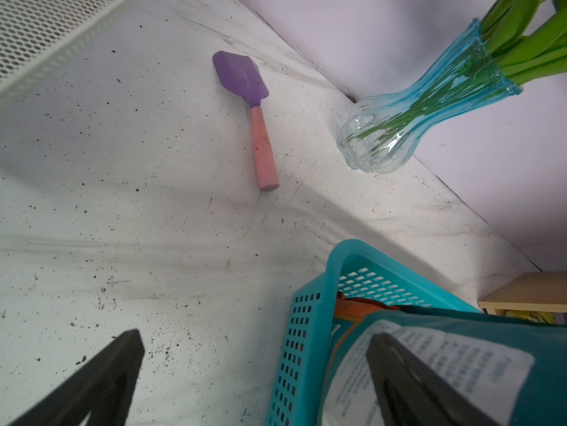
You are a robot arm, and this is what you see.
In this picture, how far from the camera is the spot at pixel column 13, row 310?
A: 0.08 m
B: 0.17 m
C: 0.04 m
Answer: B
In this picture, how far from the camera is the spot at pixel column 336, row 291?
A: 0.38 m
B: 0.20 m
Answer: B
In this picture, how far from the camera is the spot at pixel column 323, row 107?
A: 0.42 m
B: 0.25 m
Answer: A
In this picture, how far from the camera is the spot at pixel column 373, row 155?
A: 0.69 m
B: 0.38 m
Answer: B
